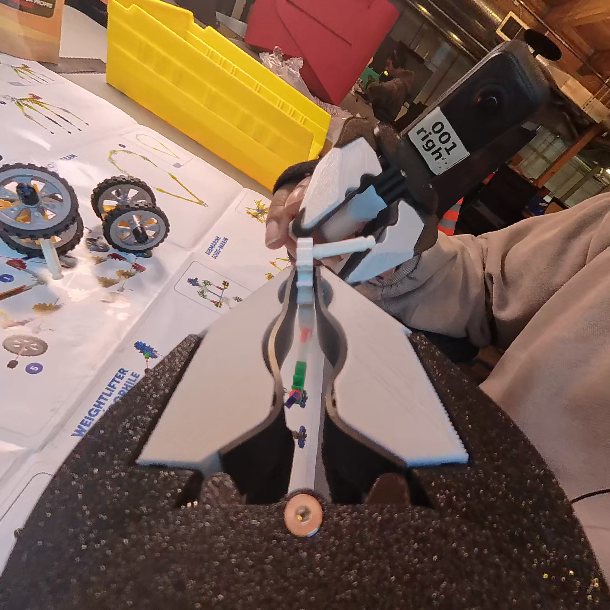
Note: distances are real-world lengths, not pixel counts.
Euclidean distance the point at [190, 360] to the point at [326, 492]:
169 mm
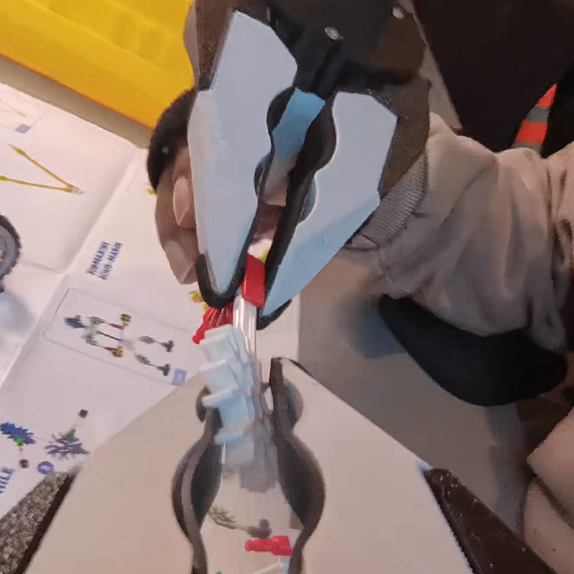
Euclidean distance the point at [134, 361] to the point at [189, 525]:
218 mm
